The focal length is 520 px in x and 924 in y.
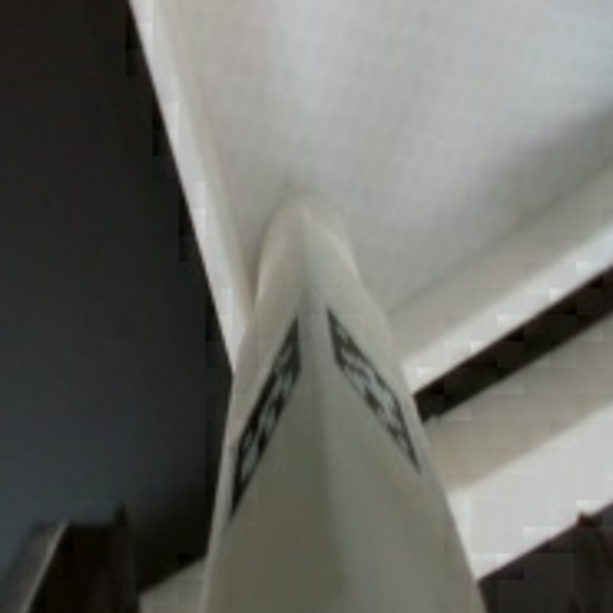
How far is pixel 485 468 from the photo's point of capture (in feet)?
0.567

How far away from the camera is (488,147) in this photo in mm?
178

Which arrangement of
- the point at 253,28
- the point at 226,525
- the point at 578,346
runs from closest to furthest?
the point at 226,525, the point at 253,28, the point at 578,346

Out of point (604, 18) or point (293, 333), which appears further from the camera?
point (604, 18)

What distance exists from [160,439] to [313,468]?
0.452 feet

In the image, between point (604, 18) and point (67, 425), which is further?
point (67, 425)

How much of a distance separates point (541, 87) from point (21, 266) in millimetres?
180

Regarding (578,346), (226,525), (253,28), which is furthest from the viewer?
(578,346)

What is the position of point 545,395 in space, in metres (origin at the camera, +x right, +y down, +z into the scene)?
(0.083, 0.017, 0.181)

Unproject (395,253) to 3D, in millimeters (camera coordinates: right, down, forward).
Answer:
(32, -11, 183)

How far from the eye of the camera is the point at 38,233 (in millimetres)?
179

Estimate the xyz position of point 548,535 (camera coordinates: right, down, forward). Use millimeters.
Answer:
(80, 43, 174)

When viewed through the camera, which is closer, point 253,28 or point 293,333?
point 293,333

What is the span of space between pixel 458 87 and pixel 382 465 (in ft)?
0.381

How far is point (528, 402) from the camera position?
0.183 m

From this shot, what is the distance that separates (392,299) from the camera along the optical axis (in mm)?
186

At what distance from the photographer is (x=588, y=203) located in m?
0.170

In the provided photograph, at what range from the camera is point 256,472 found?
8.8 centimetres

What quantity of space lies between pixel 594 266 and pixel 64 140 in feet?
0.552

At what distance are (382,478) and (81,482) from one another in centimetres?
15.4

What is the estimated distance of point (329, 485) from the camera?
6.5 centimetres

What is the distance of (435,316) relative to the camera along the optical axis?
0.171 meters

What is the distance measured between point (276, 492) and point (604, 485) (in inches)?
5.48
